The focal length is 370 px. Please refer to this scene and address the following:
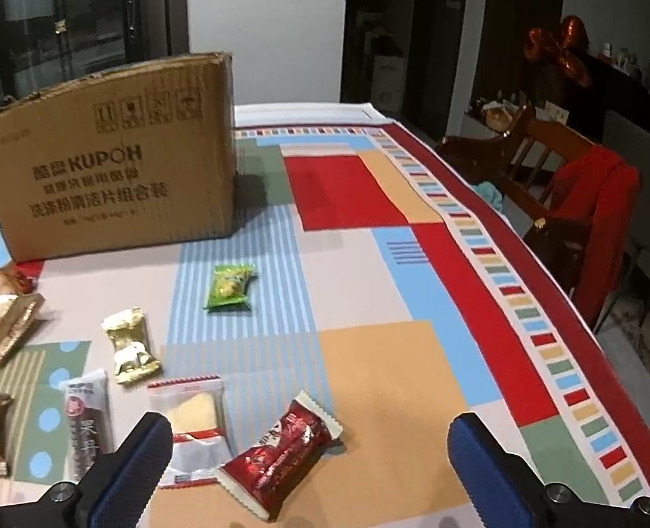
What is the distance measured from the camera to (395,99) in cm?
334.2

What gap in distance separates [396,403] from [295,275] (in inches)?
4.94

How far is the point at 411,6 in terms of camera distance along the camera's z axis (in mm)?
2775

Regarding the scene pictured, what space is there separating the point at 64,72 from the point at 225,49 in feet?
8.824

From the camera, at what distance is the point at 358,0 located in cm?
309.9

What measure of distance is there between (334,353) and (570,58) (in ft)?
8.975

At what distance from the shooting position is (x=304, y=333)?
9.20 inches

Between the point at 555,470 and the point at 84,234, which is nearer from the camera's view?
the point at 555,470

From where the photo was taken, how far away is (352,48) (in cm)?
313.2

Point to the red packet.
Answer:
(282, 453)

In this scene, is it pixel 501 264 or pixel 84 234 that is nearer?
pixel 84 234

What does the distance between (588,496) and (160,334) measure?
0.293m

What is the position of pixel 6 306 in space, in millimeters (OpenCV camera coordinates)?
(-230, 22, 190)

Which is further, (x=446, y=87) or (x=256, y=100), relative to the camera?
(x=446, y=87)

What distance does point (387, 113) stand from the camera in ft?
11.209

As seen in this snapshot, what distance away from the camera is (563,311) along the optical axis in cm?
26.3

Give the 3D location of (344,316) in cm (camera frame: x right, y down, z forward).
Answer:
(1.4, 3.6, 24.8)

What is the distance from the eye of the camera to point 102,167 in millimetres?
242
